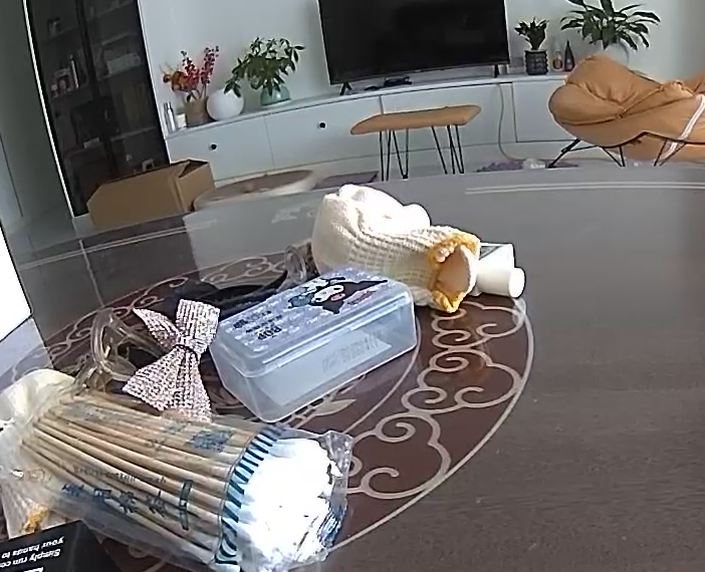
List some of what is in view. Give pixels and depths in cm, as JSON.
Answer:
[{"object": "sparkly bow", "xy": [178, 358], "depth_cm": 26.0}]

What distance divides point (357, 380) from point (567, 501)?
0.12 m

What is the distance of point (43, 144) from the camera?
4190mm

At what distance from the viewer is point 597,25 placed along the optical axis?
253.2 cm

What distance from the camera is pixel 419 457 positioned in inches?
9.17

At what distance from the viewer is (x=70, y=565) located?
16.5 cm

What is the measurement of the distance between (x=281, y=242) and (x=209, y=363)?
0.21m

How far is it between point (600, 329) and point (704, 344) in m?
0.05

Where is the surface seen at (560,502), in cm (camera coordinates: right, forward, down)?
(7.1, 19.4, 7.3)

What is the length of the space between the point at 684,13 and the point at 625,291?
284.3cm

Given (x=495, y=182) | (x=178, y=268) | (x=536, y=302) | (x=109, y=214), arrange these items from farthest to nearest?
(x=109, y=214) → (x=495, y=182) → (x=178, y=268) → (x=536, y=302)

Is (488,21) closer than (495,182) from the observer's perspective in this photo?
No

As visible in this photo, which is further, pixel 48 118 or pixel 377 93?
pixel 48 118

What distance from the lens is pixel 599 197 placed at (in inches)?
19.91

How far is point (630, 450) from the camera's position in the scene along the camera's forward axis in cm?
21.1

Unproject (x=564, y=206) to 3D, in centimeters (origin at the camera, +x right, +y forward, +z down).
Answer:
(17.1, 49.2, -7.0)

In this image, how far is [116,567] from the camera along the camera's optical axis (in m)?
0.19

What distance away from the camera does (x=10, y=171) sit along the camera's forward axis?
4419 millimetres
